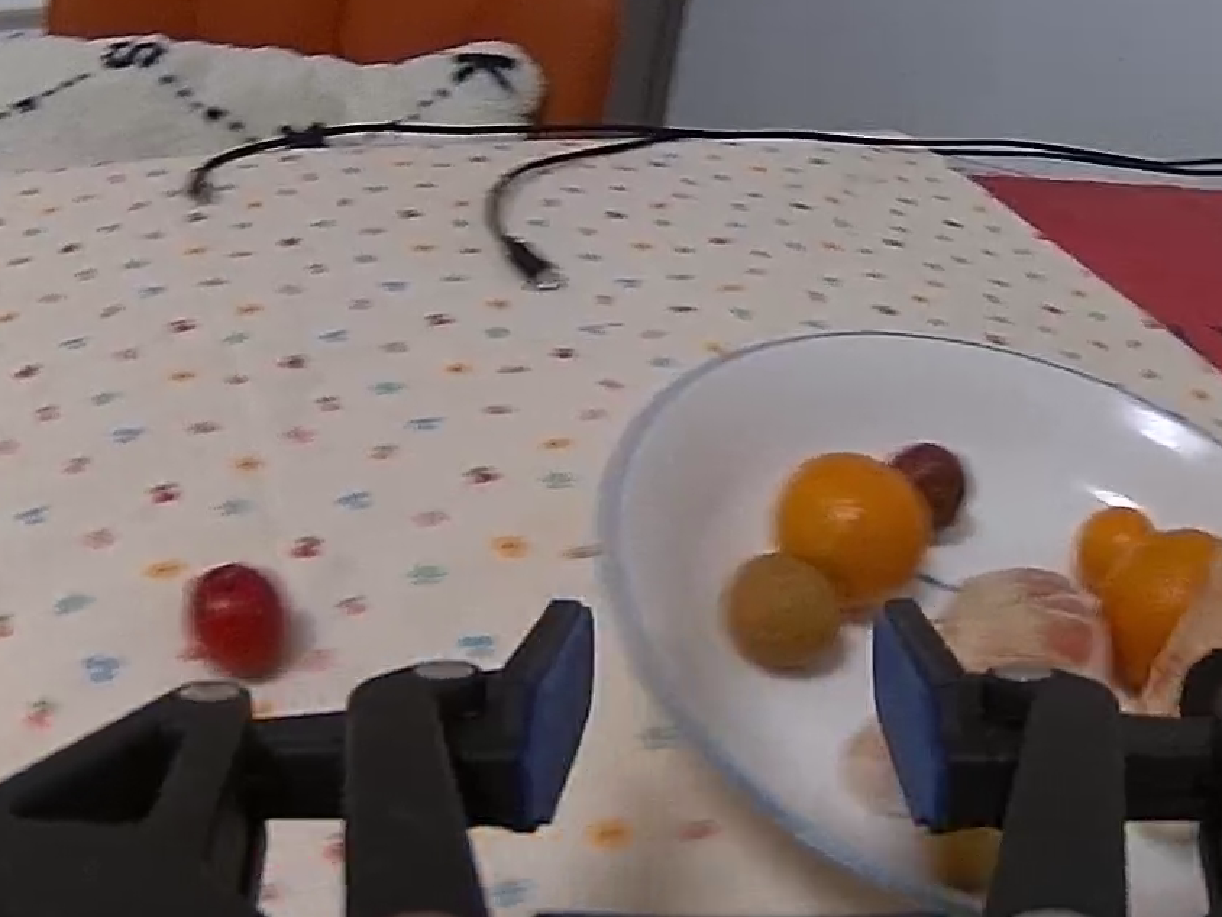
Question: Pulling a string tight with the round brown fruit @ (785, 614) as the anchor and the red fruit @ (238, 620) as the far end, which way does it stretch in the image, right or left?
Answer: left

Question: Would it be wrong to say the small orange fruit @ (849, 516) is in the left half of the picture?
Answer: yes

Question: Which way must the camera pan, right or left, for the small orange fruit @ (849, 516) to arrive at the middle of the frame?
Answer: right

